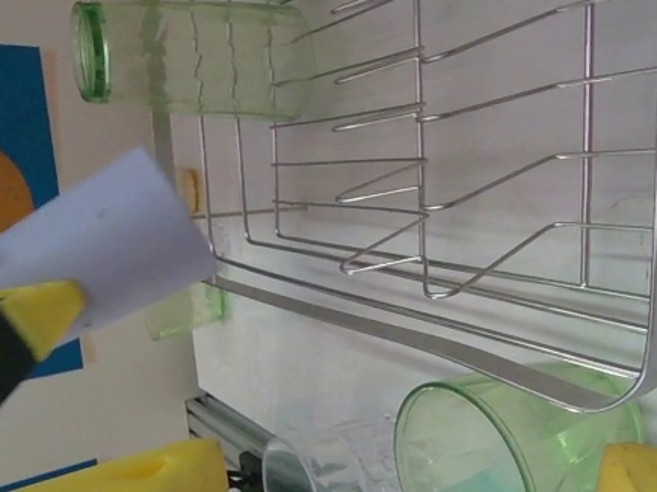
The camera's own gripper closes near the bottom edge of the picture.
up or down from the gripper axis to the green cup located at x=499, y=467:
down
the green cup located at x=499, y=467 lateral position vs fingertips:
right: 4.4 cm
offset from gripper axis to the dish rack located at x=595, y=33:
right: 8.2 cm, up: 4.3 cm
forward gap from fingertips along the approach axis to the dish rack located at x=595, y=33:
21.2 cm
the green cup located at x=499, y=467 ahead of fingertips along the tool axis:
14.4 cm
